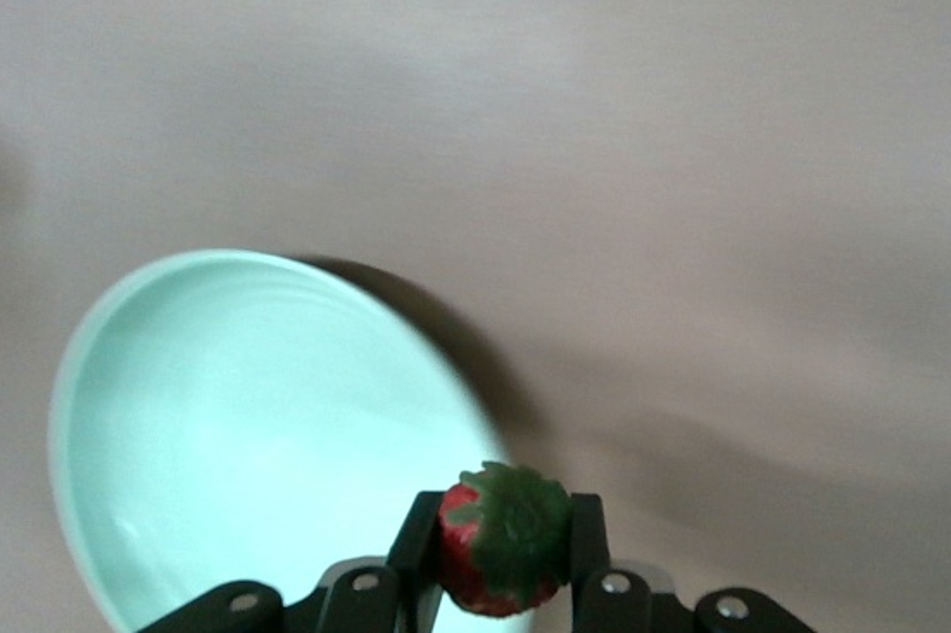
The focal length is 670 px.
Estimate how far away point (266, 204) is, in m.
0.245
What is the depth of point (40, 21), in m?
0.259
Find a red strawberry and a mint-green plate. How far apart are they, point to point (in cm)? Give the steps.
Red strawberry: pixel (503, 542), depth ≈ 13.4 cm
Mint-green plate: pixel (251, 435), depth ≈ 26.2 cm
Difference in the image plane ≈ 10.8 cm
Depth difference = 26.2 - 13.4 = 12.8 cm
Total distance = √(difference in the image plane² + depth difference²) = √(10.8² + 12.8²) = 16.7 cm
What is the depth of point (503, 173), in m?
0.217
